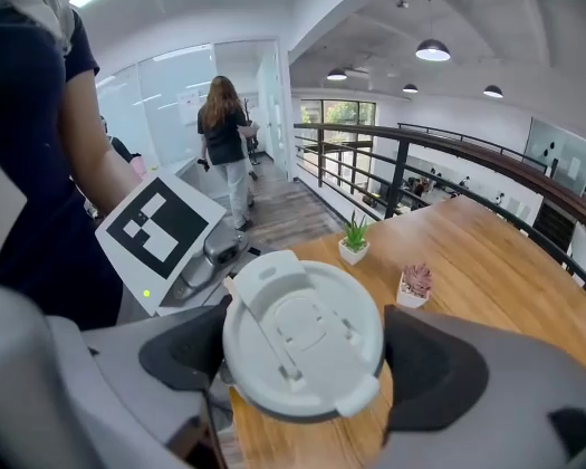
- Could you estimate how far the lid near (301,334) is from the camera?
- 0.072 m.
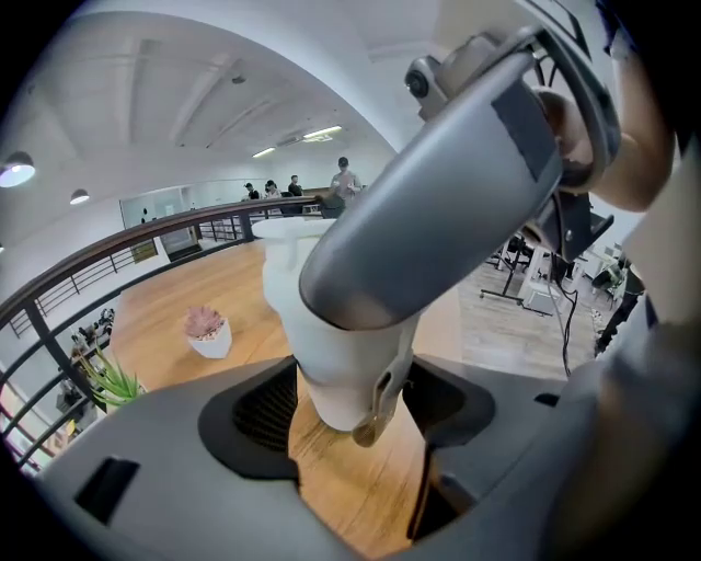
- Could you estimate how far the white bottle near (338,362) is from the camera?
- 0.067 m.
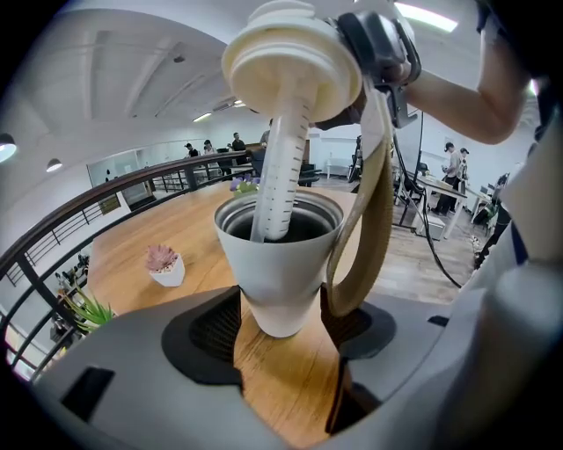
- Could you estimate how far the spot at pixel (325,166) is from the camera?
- 5.211 m.
